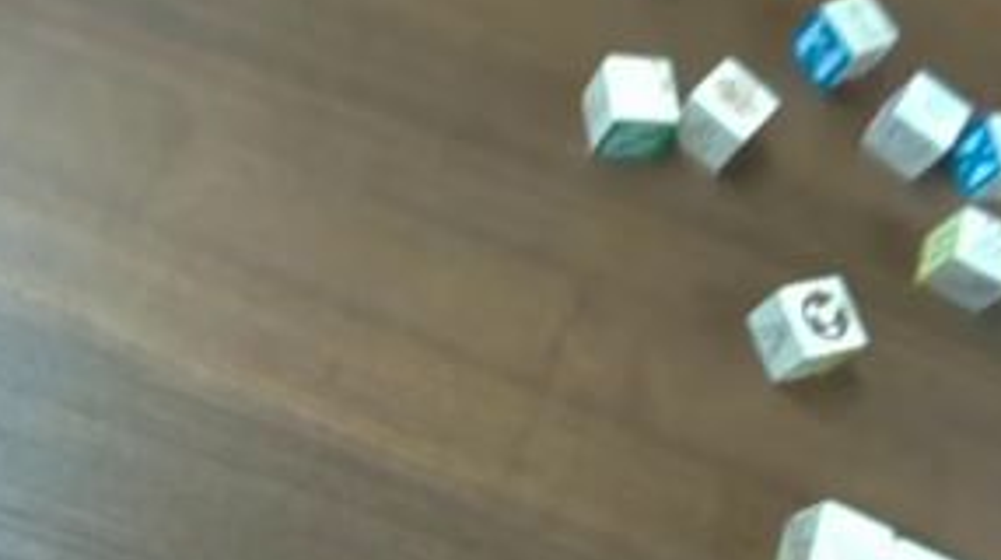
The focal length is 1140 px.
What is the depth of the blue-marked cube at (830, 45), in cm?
48.9
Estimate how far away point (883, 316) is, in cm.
48.1
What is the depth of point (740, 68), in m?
0.48
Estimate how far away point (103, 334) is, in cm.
39.5
